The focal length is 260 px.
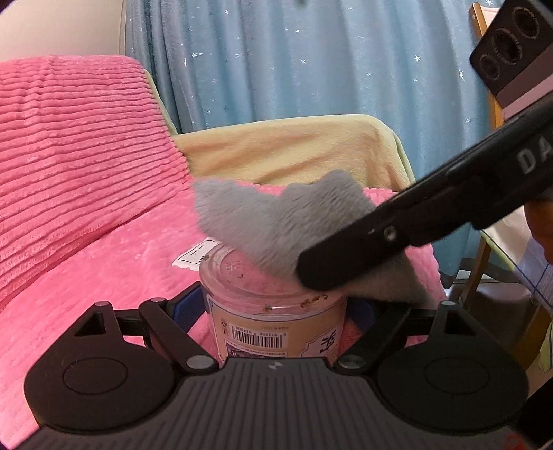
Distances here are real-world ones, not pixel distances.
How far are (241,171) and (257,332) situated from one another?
0.578m

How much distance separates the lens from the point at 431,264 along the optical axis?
0.283 meters

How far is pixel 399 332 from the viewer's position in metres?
0.074

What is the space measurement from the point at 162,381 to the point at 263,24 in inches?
32.17

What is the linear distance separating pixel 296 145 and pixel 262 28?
403 millimetres

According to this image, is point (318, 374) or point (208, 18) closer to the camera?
point (318, 374)

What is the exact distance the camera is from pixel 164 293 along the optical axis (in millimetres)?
243

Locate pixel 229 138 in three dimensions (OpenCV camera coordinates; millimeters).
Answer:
(-119, -215, 605)

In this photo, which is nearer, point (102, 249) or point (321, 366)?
point (321, 366)

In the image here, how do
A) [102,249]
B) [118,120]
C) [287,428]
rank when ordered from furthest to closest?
[118,120] > [102,249] > [287,428]

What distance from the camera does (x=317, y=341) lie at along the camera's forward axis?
10.6cm

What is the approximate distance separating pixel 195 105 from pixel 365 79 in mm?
506

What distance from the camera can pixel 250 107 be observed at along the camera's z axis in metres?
0.748

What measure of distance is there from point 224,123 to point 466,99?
0.780 metres

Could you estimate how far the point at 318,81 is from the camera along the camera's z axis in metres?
0.641

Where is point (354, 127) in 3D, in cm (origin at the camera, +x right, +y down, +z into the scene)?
(16.4, -20.9, 50.6)

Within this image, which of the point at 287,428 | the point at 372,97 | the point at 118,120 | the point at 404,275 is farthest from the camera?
the point at 372,97

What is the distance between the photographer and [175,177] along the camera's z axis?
0.623m

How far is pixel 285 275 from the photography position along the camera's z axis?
10.4cm

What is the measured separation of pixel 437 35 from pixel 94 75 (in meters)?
0.902

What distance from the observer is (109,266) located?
0.299 meters

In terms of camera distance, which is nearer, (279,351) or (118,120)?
(279,351)

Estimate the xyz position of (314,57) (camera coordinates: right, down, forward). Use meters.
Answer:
(0.104, -0.473, 0.611)
